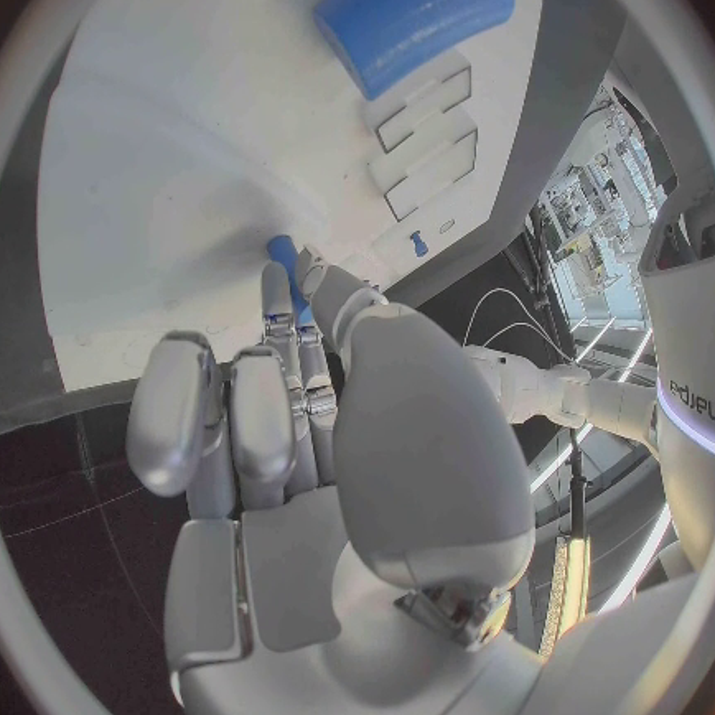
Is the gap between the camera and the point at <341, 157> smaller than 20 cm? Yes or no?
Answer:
Yes.
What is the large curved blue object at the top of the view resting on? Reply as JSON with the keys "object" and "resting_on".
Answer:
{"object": "large curved blue object", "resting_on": "white table"}
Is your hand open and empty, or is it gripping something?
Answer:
Your hand is gripping something between the thumb and a finger.
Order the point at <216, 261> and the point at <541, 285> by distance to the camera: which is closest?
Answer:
The point at <216, 261>.
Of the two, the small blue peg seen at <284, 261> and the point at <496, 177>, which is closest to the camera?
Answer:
The small blue peg seen at <284, 261>.
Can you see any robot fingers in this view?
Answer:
Yes, several grey ones.
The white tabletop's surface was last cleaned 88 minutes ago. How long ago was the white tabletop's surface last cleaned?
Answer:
The white tabletop's surface was last cleaned 88 minutes ago.
